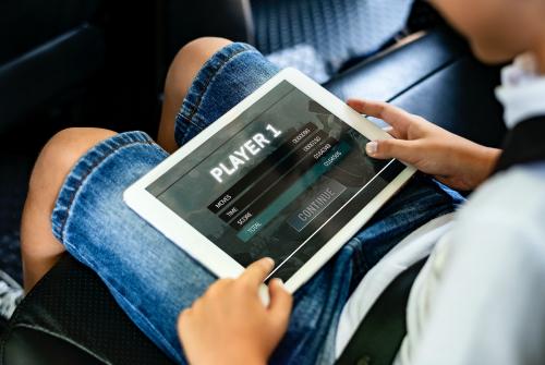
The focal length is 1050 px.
How far is the tablet at pixel (270, 182) located from point (337, 181)? I need it in inches. A rough figure will do. 3 inches
How far is point (430, 220) located from point (35, 219)? I need it in inches. A rough figure will do. 17 inches
If I'm looking through this camera, how far away is the tablet at pixel (270, 182)? I need it in inches. A rough figure will do. 42 inches
Give me the range from the camera to point (113, 172). I need it in inches. A rough figure will do. 42 inches
How far is point (35, 219) from me, looking through this camera? I need it in inches. A rough figure will do. 45 inches
Range to point (337, 181)? I need it in inches. A rough figure will do. 43 inches
What's the distance to point (430, 220) from the camera position? I need it in inches. A rough figure will do. 43 inches
